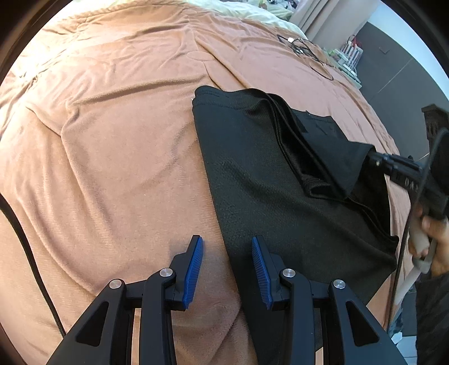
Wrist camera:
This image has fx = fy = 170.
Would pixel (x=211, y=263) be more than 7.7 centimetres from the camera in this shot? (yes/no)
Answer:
yes
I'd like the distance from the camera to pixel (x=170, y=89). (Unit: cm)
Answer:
Looks like 17.7 centimetres.
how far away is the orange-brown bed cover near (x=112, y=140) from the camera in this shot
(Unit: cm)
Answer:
I'd estimate 12.9 centimetres.
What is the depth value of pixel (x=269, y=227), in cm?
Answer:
About 13.3 centimetres from the camera.
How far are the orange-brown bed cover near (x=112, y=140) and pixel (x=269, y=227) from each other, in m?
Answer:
I'd say 0.160 metres.
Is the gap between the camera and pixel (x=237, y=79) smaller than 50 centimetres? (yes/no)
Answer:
yes
